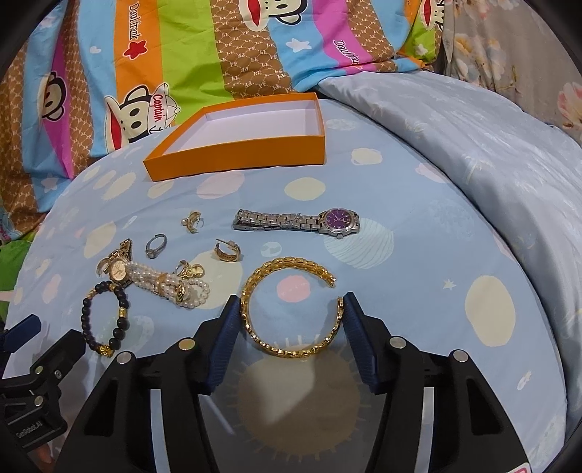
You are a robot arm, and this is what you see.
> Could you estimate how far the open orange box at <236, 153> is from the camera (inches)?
Approximately 8 in.
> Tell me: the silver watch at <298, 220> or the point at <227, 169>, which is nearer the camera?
the silver watch at <298, 220>
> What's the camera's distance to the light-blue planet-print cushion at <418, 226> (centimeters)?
That's 15 cm.
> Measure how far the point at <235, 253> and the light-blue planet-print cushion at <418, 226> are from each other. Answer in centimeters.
That's roughly 14 cm.
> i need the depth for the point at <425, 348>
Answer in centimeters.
That's 10 cm.
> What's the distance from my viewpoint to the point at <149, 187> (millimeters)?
223 mm or so.
